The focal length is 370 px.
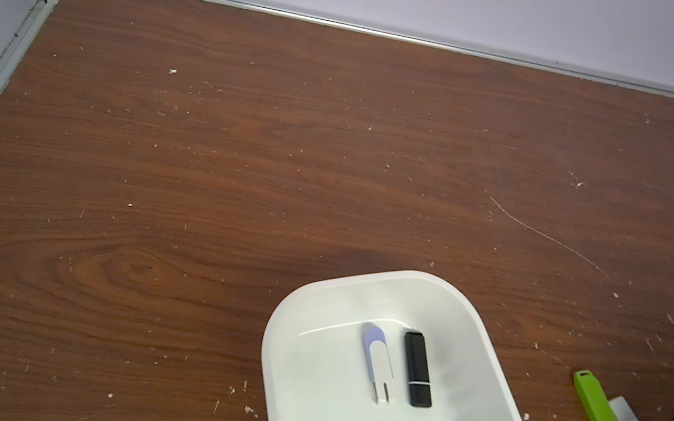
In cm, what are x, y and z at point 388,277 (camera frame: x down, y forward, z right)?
(4.9, 28.9, 3.7)

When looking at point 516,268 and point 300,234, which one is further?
point 516,268

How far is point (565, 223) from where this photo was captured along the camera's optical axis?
454 mm

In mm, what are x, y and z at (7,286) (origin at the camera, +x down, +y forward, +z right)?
(57, 268, -269)

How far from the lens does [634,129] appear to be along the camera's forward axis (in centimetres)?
58.1

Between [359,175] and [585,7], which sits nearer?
[359,175]

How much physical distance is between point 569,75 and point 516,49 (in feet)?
0.298

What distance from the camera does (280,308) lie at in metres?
0.254

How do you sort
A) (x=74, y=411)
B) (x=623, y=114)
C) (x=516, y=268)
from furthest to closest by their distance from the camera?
(x=623, y=114)
(x=516, y=268)
(x=74, y=411)

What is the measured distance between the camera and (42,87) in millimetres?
370

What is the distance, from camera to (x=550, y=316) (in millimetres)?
386

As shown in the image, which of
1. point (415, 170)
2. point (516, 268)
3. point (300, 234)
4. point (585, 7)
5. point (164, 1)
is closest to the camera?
point (300, 234)

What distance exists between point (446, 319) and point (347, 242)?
0.113 m

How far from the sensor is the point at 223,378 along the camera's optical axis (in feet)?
0.909

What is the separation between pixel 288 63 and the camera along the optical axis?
47.7 centimetres

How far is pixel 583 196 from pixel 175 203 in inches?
18.53

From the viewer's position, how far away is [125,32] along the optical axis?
437mm

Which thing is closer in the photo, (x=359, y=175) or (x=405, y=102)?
(x=359, y=175)

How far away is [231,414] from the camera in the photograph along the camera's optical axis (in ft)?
0.875

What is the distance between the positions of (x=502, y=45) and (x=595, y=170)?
0.213 m

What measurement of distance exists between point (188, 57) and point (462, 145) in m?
0.350

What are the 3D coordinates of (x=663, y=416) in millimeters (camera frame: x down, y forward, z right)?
(175, 365, 292)

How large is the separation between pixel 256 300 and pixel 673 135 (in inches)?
25.12
